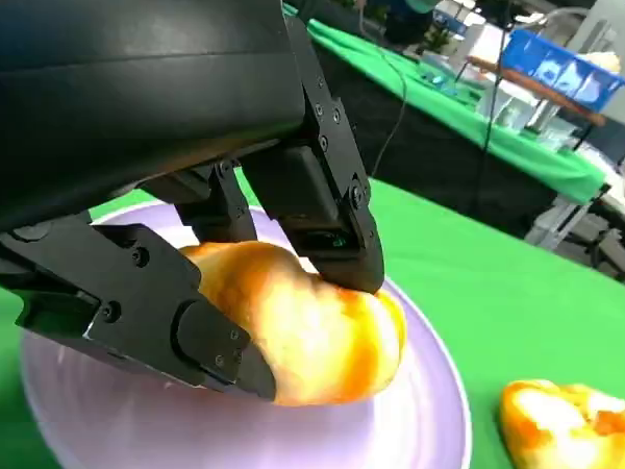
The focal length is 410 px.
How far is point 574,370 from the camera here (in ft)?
1.011

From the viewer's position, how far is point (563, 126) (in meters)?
0.847

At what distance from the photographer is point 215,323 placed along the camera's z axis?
0.349 feet

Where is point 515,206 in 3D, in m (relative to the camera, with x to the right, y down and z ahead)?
(0.416, -0.057, 0.840)

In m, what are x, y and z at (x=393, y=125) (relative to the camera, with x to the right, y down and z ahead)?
(0.152, -0.206, 0.778)

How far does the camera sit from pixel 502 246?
0.475 m

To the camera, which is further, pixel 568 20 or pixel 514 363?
pixel 568 20

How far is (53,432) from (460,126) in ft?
2.597

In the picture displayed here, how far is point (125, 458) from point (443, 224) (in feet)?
1.293

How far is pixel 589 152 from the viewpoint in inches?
43.51

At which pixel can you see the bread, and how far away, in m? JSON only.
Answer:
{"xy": [307, 334], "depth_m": 0.135}

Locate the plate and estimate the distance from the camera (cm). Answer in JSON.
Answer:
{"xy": [432, 427], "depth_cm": 18.9}

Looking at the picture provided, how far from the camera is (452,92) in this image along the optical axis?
0.875m

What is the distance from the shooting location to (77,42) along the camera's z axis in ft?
0.175

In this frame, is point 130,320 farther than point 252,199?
No

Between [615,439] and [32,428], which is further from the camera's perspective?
[615,439]

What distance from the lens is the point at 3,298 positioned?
0.169m

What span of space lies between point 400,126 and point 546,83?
0.324m

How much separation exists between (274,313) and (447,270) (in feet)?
0.881
